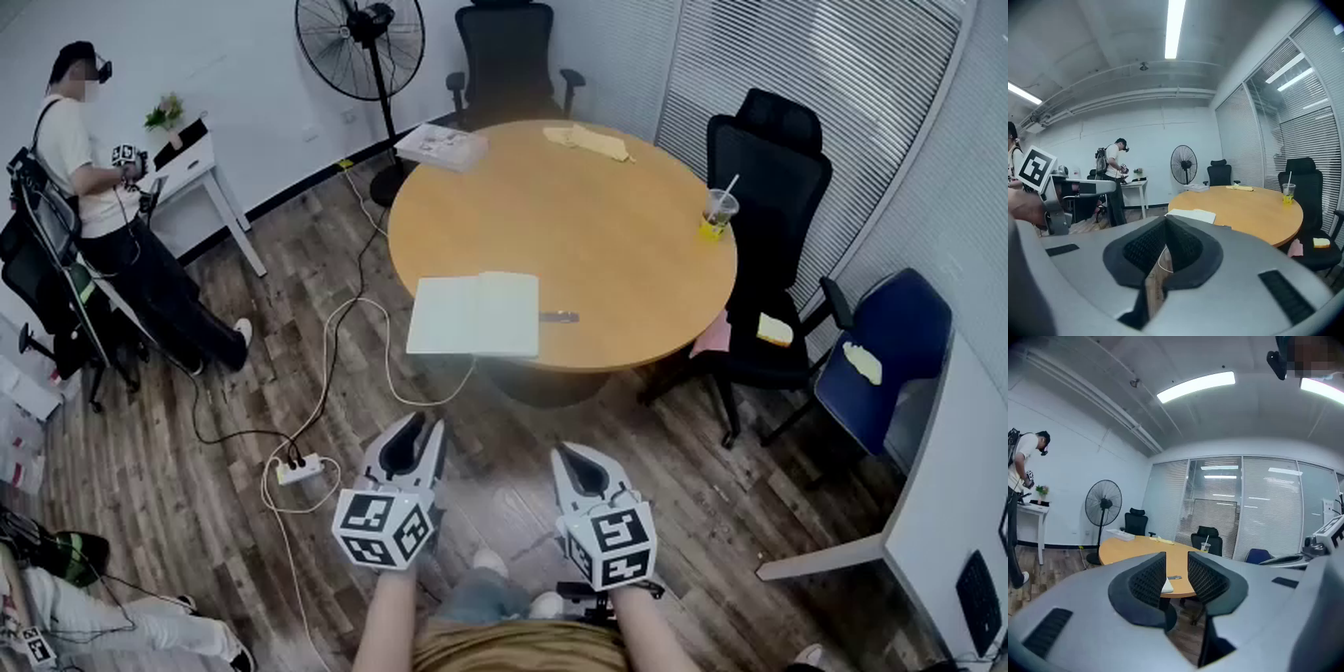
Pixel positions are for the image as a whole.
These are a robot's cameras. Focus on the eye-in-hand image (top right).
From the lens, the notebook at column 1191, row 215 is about 2ft away.
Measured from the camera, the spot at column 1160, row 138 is 8ft away.
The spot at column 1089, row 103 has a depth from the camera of 5ft.
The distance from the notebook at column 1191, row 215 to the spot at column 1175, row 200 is 1ft.
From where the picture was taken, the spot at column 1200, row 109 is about 8ft away.
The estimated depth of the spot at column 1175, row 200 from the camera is 3ft.
